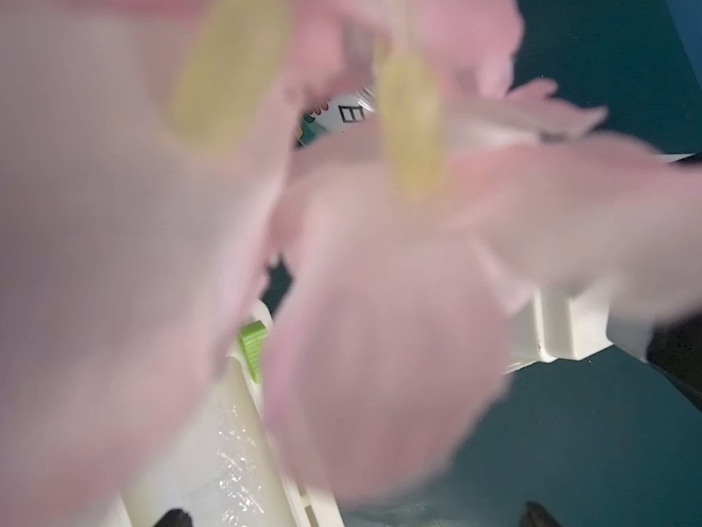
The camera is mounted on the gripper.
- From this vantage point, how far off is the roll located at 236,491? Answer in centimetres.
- 17.6 cm.
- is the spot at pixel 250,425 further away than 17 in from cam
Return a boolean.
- False
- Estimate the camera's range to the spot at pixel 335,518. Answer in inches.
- 7.3 in.
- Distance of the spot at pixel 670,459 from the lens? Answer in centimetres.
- 38.7 cm.
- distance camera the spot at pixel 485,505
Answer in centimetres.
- 30.0 cm.
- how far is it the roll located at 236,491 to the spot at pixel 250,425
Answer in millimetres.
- 23 mm.
